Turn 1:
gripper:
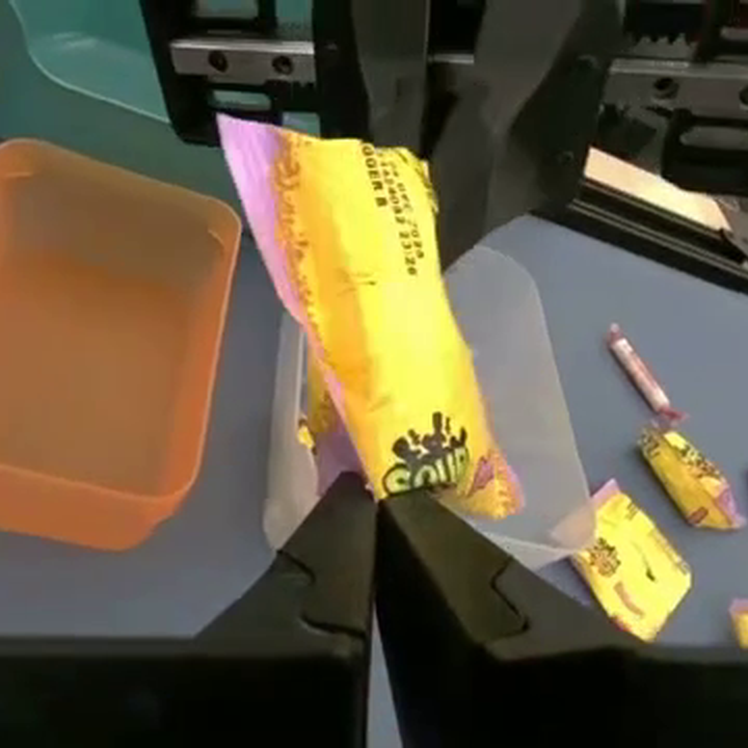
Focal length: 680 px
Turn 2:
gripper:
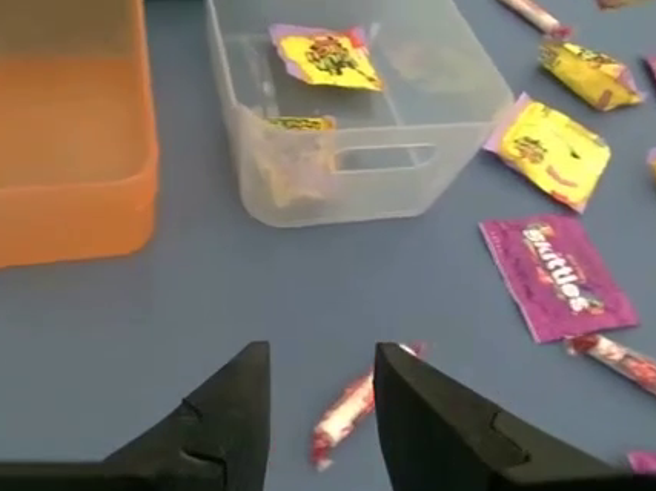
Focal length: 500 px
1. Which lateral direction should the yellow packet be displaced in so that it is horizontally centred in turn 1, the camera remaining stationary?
left
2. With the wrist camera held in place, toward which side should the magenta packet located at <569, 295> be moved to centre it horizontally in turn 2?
left
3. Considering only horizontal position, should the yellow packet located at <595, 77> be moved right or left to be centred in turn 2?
left
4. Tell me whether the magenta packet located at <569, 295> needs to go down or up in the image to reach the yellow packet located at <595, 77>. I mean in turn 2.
up
